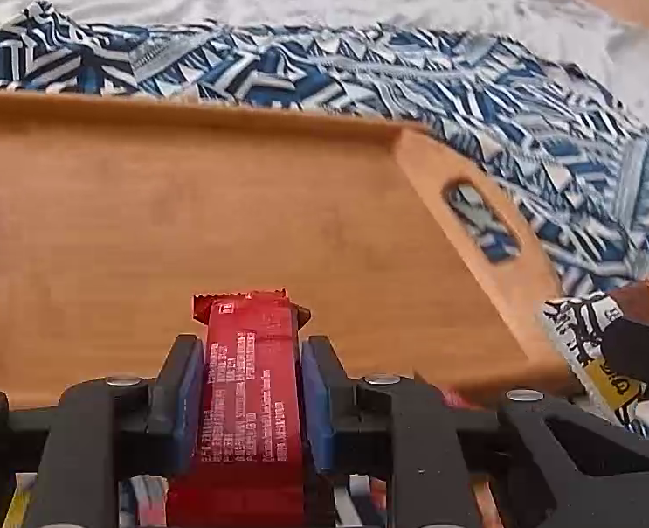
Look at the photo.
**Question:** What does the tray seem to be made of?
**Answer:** It seems to be made of wood or bamboo.

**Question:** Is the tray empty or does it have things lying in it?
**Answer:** The tray looks empty.

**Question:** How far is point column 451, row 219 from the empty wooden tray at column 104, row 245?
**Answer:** around 221 millimeters

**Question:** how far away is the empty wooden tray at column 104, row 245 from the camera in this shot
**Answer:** around 324 millimeters

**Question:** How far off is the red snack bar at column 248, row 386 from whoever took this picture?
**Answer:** around 142 millimeters

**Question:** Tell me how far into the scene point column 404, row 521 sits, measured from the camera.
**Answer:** around 68 millimeters

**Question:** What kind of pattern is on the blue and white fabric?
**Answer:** Geometric stripes and triangles

